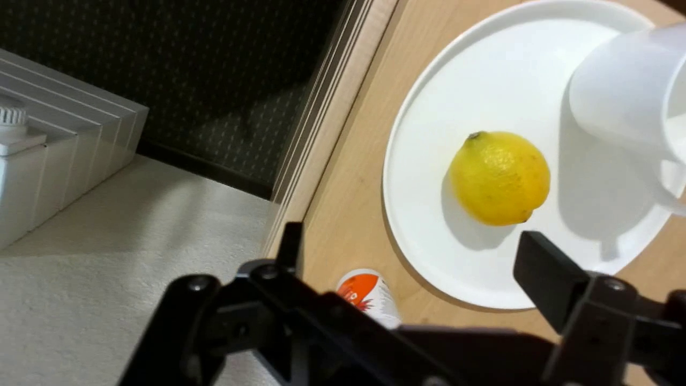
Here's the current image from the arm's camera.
The distance from the camera to pixel (211, 175) exceeds that to pixel (435, 274) by 25.7 inches.
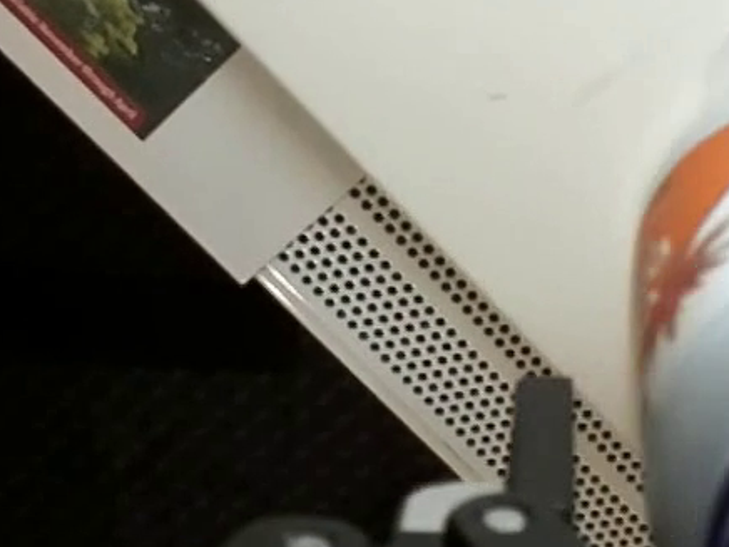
The distance from the camera to pixel (228, 246) exceeds that to pixel (517, 260) by 7.9 inches.
